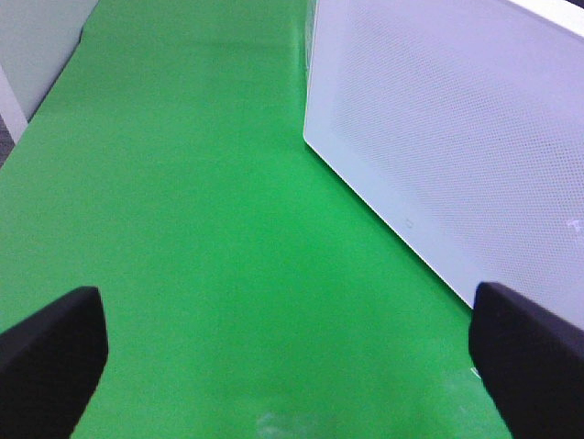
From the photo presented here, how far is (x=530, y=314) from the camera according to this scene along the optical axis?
0.100 m

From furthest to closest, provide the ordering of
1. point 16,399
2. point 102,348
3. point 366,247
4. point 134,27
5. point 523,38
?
point 134,27 → point 366,247 → point 523,38 → point 102,348 → point 16,399

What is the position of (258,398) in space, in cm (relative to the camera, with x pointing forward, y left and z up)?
(34.4, 2.4, -13.2)

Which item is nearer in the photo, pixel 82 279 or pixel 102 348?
pixel 102 348

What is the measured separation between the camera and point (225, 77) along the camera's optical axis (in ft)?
2.040

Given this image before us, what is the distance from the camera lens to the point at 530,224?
0.315 metres

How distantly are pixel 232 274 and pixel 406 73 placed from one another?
0.228m

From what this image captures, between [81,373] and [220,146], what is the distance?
0.438 meters

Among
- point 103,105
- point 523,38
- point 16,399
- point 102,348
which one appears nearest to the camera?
point 16,399

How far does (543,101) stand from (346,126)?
20.6 cm

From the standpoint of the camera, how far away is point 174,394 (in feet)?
1.128

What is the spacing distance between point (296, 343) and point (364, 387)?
0.201ft

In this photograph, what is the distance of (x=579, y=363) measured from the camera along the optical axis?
83 millimetres

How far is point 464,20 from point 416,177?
0.444ft

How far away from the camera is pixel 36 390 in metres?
0.091

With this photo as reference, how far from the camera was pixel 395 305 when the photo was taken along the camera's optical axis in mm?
400

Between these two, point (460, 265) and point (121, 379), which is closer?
point (121, 379)

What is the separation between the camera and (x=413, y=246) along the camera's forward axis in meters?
0.432

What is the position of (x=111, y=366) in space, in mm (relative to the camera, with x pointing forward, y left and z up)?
(355, 139, -113)

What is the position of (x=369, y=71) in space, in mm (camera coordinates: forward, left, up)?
(394, -69, 130)

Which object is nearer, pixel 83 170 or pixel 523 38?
pixel 523 38

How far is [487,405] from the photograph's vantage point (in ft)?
1.143

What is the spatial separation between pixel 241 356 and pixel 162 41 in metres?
0.515
